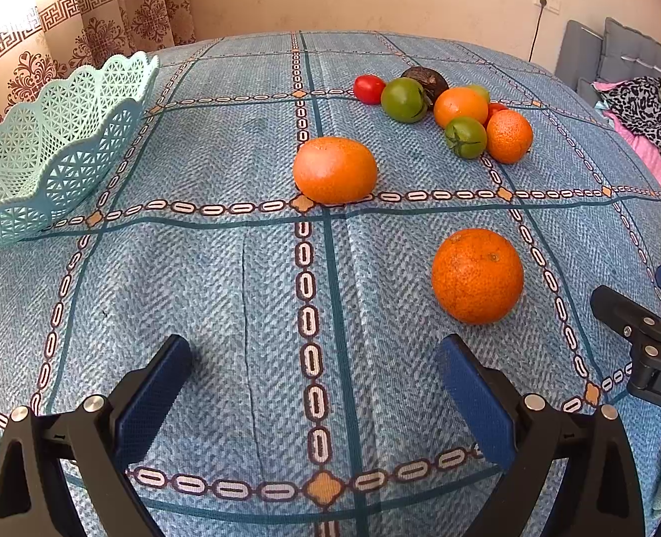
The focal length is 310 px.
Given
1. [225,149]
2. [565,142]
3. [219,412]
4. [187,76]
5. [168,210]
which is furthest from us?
[187,76]

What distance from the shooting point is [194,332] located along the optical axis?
11.6cm

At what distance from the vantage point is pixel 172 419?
9.4 centimetres

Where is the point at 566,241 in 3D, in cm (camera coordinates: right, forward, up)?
(15.1, 15.2, 1.5)

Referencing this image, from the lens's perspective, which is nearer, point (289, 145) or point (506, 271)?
point (506, 271)

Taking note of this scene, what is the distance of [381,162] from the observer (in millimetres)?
180

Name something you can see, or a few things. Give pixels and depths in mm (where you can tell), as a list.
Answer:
- basket [36,161]
- tabletop [215,306]: 122 mm

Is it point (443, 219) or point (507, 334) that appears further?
point (443, 219)

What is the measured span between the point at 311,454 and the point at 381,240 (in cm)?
9.7

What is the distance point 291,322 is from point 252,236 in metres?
0.048

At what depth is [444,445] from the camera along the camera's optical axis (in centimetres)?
9.4

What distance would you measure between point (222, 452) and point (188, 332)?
51 millimetres

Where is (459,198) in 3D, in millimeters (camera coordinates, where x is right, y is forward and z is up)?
(76, 166, 40)

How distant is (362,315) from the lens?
0.124m

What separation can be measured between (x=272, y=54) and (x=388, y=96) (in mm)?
188

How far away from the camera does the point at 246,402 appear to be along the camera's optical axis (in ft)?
0.336

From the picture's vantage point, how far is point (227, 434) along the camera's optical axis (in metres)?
0.094

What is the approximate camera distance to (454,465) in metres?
0.090
